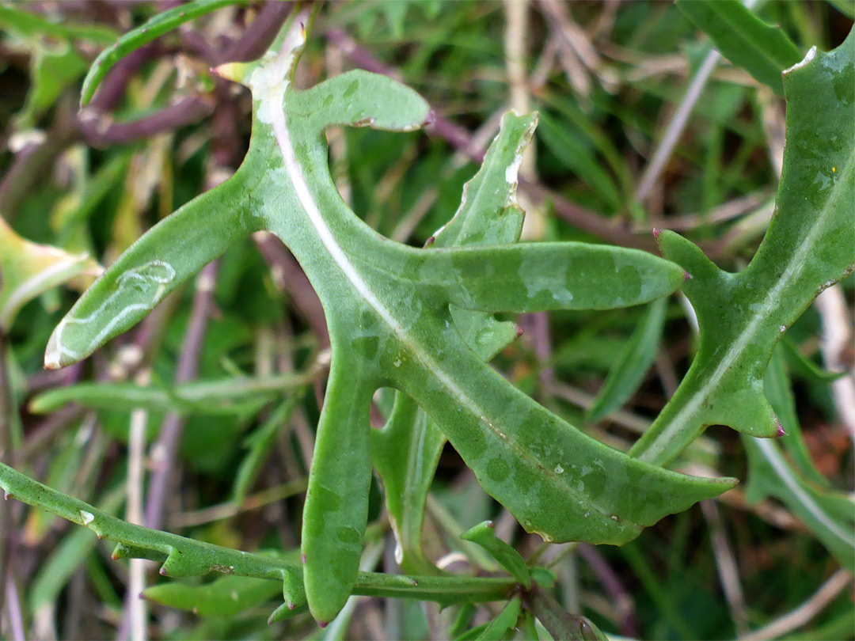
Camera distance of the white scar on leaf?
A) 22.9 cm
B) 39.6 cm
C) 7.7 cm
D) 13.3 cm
C
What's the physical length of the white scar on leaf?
1.2 cm
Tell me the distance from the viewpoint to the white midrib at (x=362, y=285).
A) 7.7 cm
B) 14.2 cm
A
